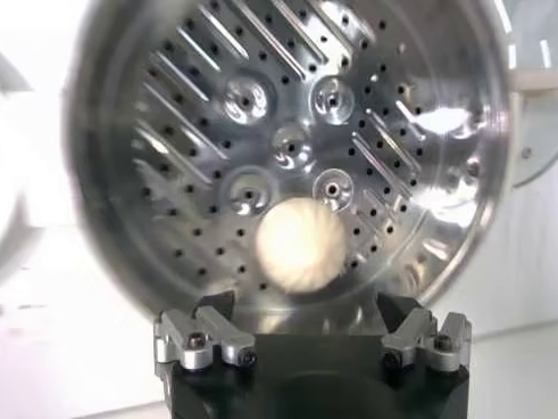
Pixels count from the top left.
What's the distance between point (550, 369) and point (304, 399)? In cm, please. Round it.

51 centimetres

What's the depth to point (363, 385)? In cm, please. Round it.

13 centimetres

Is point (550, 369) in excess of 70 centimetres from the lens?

No

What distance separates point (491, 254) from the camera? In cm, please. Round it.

58 centimetres

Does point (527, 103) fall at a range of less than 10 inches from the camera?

No

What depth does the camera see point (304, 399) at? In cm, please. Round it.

12 centimetres

